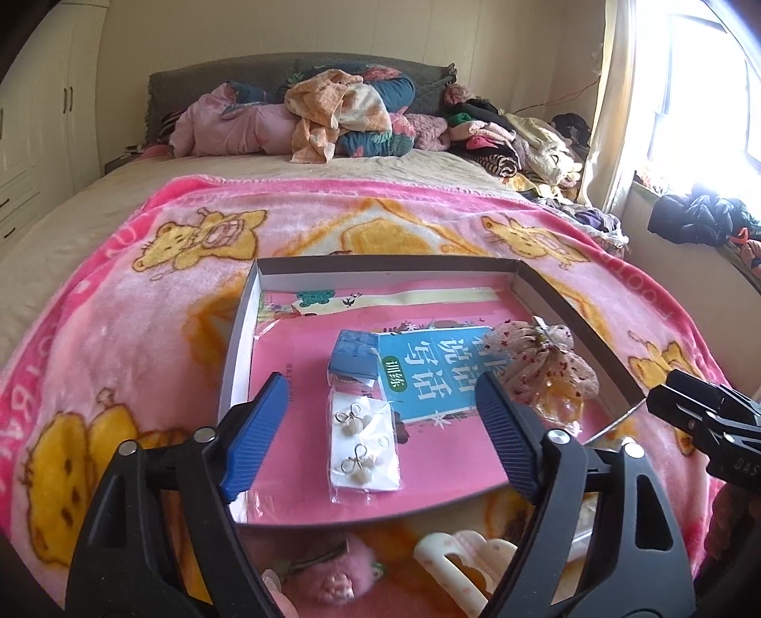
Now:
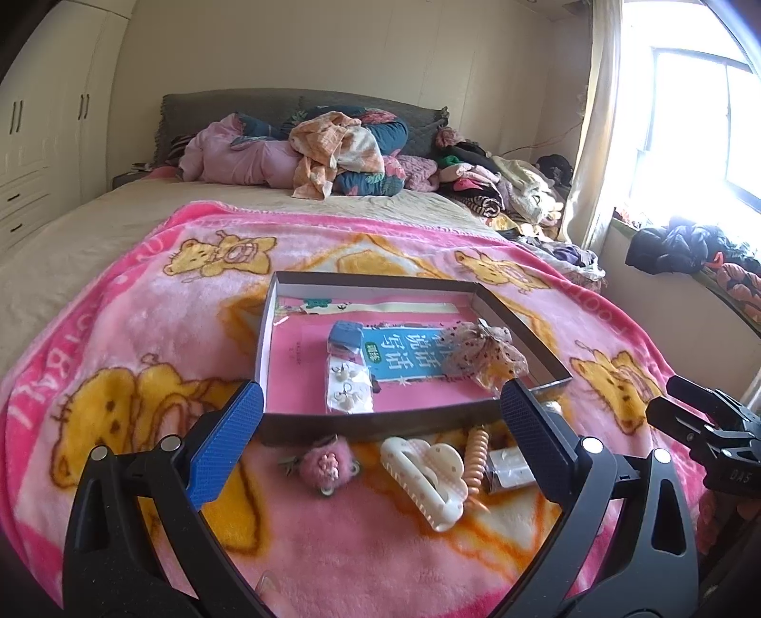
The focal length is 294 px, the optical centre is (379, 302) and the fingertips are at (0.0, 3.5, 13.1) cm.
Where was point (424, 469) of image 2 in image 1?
[475, 575]
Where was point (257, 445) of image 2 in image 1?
[244, 534]
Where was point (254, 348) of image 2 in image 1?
[221, 377]
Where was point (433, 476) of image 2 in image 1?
[488, 581]
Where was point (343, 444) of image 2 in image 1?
[358, 552]
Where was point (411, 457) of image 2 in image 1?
[458, 560]
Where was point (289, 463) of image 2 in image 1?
[284, 571]
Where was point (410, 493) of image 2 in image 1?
[457, 604]
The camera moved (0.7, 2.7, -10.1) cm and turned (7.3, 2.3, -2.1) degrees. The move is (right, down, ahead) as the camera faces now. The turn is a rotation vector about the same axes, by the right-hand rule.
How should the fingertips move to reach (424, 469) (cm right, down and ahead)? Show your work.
Same point in image 1: (475, 575)
Lens distortion: too large to triangulate
Depth ≈ 16.9 cm
Right of the camera ≈ 2.9 cm
Down from the camera ≈ 11.0 cm
From the fingertips = (right, down, depth) - fingertips = (2.9, 11.0, 16.9) - (0.0, 3.5, 13.1) = (2.9, 7.5, 3.8) cm
Between the fingers? no
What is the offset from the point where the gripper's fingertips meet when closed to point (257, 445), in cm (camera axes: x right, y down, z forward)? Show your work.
Same point in image 1: (244, 534)
Lens distortion: too large to triangulate
Depth ≈ 18.3 cm
Right of the camera ≈ -8.9 cm
Down from the camera ≈ 10.5 cm
From the fingertips = (right, down, depth) - fingertips = (-8.9, 10.5, 18.3) - (0.0, 3.5, 13.1) = (-8.9, 7.0, 5.2) cm
Between the fingers? no
